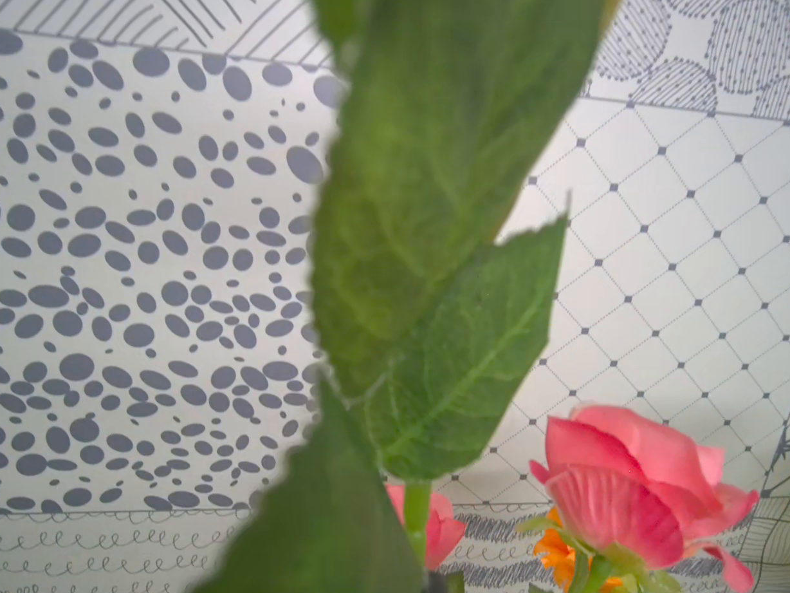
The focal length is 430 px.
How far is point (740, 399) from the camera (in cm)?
42.7
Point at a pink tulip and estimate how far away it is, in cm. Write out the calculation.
Pixel: (637, 489)
Edge pixels: (630, 550), (680, 433)
Apparent span = sqrt((680 - 630)^2 + (550 - 433)^2) = 127 px
True span: about 4.2 cm
Depth = focal length * true span / apparent span = 430 * 4.2 / 127 = 14.2 cm
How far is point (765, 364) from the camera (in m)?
0.417
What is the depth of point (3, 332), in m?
0.321
